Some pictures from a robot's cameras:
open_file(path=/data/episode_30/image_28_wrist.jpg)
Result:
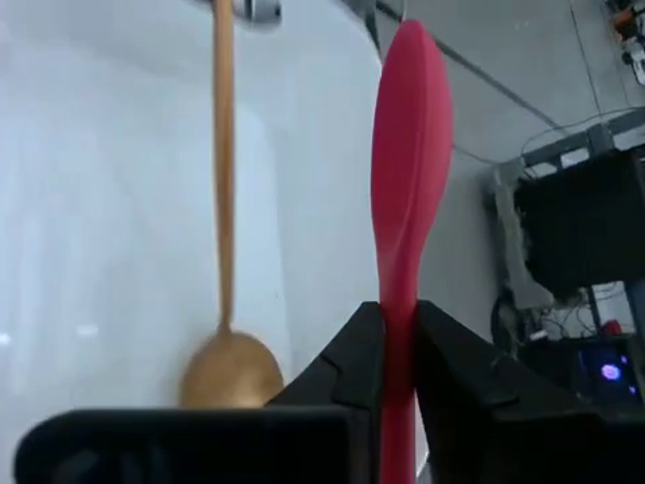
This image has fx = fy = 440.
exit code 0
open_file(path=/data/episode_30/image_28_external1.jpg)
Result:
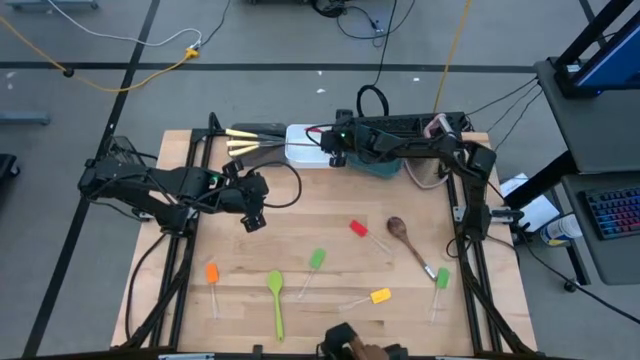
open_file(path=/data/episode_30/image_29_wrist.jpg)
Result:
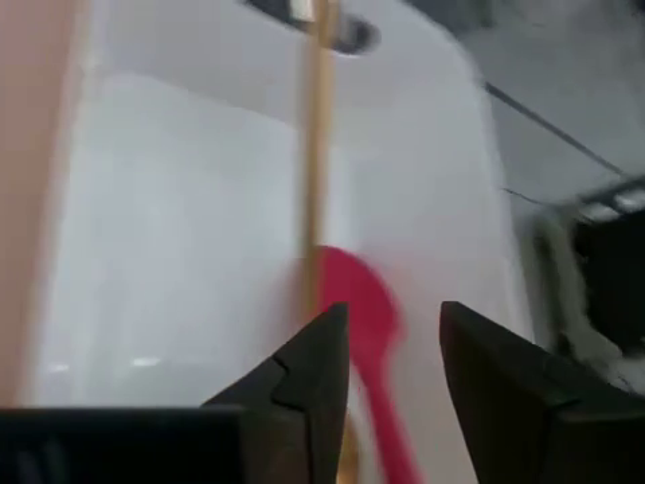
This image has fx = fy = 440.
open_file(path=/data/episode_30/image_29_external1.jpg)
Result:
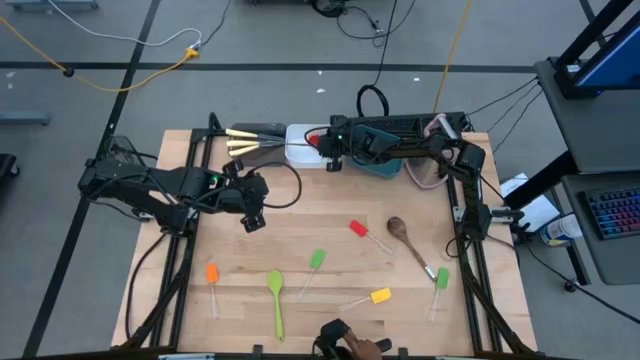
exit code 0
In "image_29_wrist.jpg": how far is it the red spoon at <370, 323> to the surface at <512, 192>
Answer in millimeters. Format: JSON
{"value_mm": 2077}
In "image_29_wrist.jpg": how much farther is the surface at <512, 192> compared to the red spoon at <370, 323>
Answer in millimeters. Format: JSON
{"value_mm": 1853}
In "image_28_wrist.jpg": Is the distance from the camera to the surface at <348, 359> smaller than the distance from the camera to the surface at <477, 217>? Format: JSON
{"value": true}
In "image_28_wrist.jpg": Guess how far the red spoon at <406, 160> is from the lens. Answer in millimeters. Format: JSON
{"value_mm": 100}
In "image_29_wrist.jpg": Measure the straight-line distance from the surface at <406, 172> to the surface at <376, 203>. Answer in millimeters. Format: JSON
{"value_mm": 21}
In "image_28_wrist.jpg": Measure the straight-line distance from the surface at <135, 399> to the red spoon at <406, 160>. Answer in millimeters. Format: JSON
{"value_mm": 140}
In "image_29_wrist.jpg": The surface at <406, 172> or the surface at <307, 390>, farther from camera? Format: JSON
{"value": "surface at <406, 172>"}
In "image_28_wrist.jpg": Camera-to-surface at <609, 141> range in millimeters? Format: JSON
{"value_mm": 2021}
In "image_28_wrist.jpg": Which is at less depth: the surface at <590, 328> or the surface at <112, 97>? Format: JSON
{"value": "surface at <112, 97>"}
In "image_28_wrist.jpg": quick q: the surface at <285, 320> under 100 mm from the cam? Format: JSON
{"value": false}
